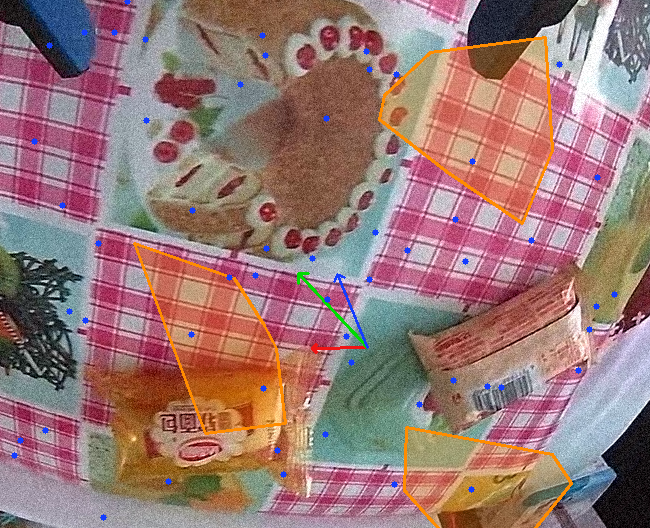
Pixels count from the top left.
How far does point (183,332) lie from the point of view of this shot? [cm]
21.8 centimeters
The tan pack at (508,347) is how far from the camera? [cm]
21.5 centimeters
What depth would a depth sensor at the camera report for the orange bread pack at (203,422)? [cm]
19.0 centimeters
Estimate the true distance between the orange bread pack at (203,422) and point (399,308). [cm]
11.0 centimeters
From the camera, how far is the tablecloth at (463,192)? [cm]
20.6 centimeters
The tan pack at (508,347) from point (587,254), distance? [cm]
8.1 centimeters
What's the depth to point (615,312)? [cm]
26.7 centimeters
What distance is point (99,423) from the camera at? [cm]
23.2 centimeters
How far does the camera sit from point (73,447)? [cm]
23.7 centimeters
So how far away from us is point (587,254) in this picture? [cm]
24.0 centimeters
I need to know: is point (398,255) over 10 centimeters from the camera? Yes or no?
yes
